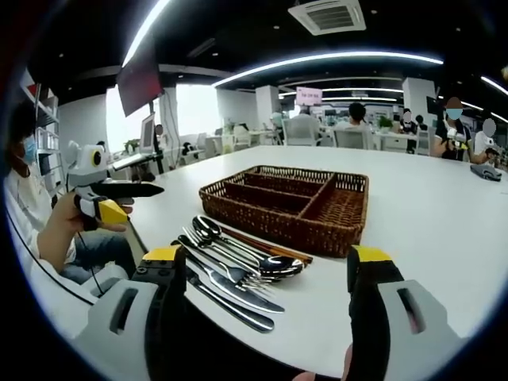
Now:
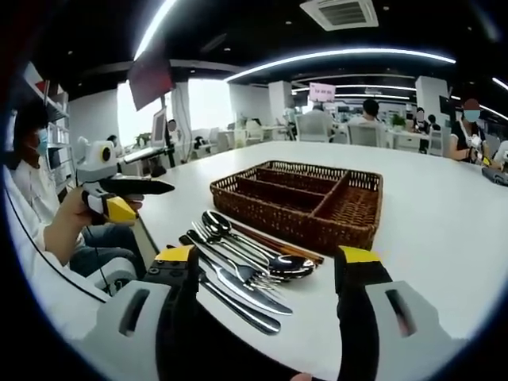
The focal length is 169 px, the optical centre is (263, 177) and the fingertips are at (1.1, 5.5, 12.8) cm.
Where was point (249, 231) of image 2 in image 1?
[239, 234]
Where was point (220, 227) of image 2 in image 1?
[210, 231]
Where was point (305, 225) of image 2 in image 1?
[293, 227]
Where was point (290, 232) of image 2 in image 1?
[279, 234]
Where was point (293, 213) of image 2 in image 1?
[280, 215]
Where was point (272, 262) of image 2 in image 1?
[262, 263]
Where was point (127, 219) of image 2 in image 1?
[119, 223]
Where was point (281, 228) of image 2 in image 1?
[269, 231]
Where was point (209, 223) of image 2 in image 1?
[199, 228]
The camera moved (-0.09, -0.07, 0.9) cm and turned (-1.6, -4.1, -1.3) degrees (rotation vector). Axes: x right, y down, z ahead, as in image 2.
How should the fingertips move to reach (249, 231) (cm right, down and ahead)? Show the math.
Same point in image 1: (239, 234)
Lens distortion: small
With the camera's turn undone = (239, 234) rotated by (1.6, 4.1, 1.3) degrees = (250, 228)
Shift in y = 228 − 231 = -3 px, too small to triangulate
Depth ≈ 28.1 cm
Right of the camera ≈ -2.4 cm
Down from the camera ≈ 9.4 cm
Offset = (right, down, depth) − fingertips = (-2.4, 9.4, 28.1) − (1.1, 5.5, 12.8) = (-3.5, 3.9, 15.3) cm
Between the fingers? no
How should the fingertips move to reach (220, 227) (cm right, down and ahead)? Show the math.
Same point in image 1: (210, 231)
Lens distortion: small
With the camera's turn undone = (210, 231) rotated by (1.6, 4.1, 1.3) degrees = (222, 224)
Shift in y = 224 − 227 = -3 px, too small to triangulate
Depth ≈ 27.8 cm
Right of the camera ≈ -7.5 cm
Down from the camera ≈ 8.7 cm
Offset = (right, down, depth) − fingertips = (-7.5, 8.7, 27.8) − (1.1, 5.5, 12.8) = (-8.6, 3.2, 15.0) cm
Between the fingers? no
